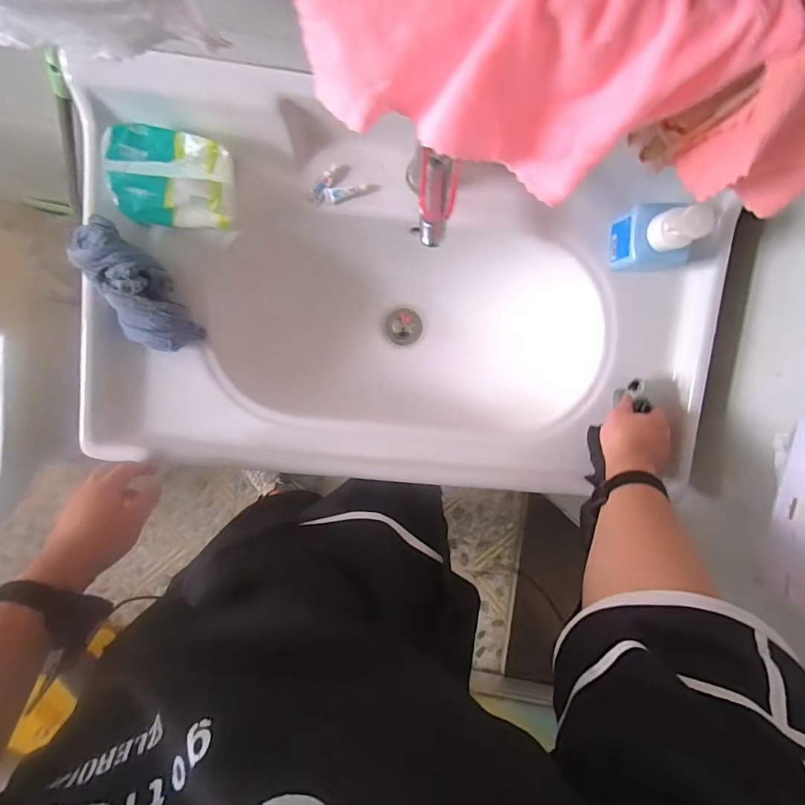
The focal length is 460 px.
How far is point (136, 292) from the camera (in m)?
0.521
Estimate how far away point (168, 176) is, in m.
0.491
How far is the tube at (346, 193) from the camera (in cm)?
57.7
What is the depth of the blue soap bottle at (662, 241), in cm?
55.2
